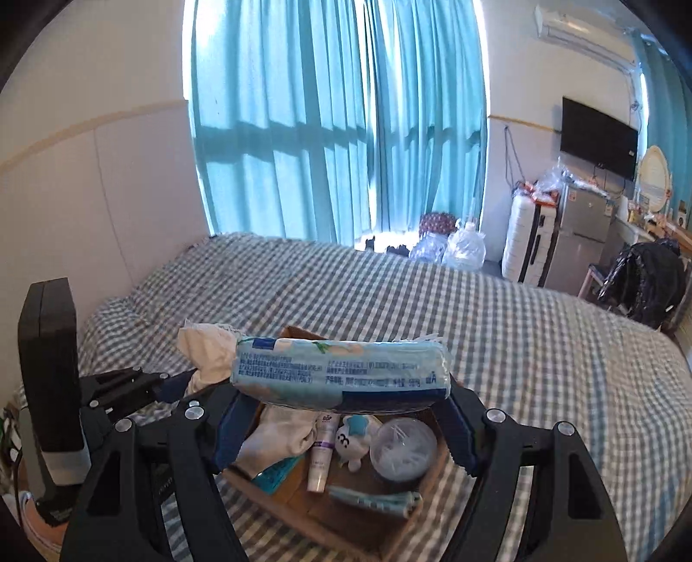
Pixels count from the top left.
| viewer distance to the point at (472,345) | 0.38 m. |
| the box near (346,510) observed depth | 0.22 m. |
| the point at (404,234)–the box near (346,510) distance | 2.30 m. |
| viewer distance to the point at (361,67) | 1.50 m. |
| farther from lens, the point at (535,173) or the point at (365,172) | The point at (365,172). |
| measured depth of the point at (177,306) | 0.53 m. |
